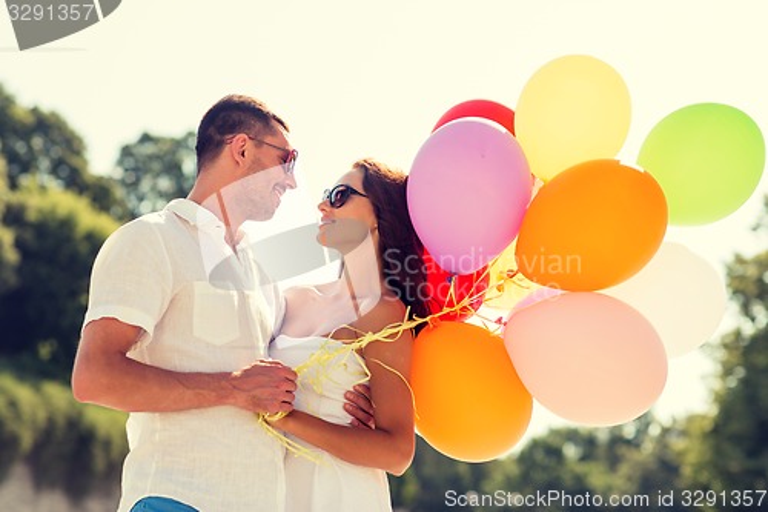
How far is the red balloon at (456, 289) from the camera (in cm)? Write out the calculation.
Edges: (424, 250), (466, 319)
Actual span: about 31.8 cm
Span in the image = sqrt((466 - 424)^2 + (319 - 250)^2) = 81 px
Focal length: about 1150 px
Depth = focal length * actual span / span in the image = 1150 * 31.8 / 81 = 451.5 cm
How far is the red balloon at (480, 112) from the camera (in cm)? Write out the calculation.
Edges: (432, 128), (515, 132)
Actual span: about 34.1 cm
Span in the image = sqrt((515 - 432)^2 + (132 - 128)^2) = 83 px
Depth = focal length * actual span / span in the image = 1150 * 34.1 / 83 = 472.5 cm
